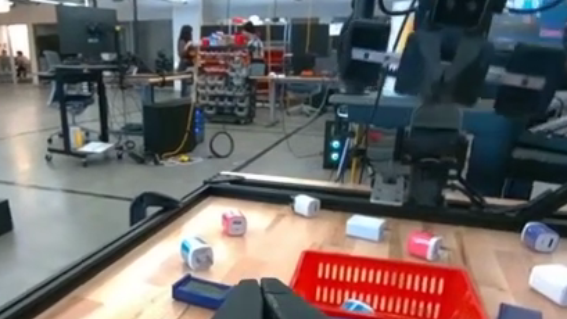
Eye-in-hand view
1. Determine whether the monitor at 86,24 is narrower than 80 centimetres. True or false?
True
2. Which is closest to the camera between the white block at 564,285 and the monitor at 86,24?
The white block
